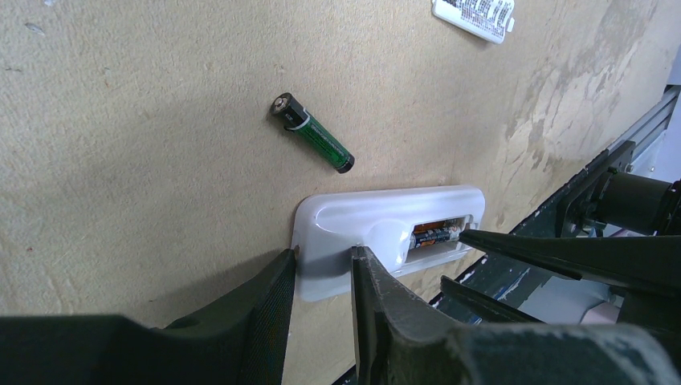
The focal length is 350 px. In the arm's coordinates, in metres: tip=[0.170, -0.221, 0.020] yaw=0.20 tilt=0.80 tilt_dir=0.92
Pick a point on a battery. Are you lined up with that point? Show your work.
Battery: pixel (287, 110)
Spot straight below the gripper: (327, 252)
Offset right in the picture ≈ -0.014 m
Offset up in the picture ≈ 0.060 m
Picture right, in the arm's axes = (cos(yaw), sin(yaw)) = (cos(0.20), sin(0.20)) = (0.980, 0.199)
Picture up, in the arm's axes = (-sin(yaw), cos(yaw)) = (-0.199, 0.980)
Move = offset right × picture right + offset up × picture up = -0.014 × (0.980, 0.199) + 0.060 × (-0.199, 0.980) = (-0.026, 0.056) m
Target = tip + move = (0.170, -0.221) + (-0.026, 0.056) = (0.144, -0.165) m
Length of the move = √((-0.026)² + 0.056²) = 0.062 m
Lined up (within 0.02 m)? 0.062 ≥ 0.02, so no
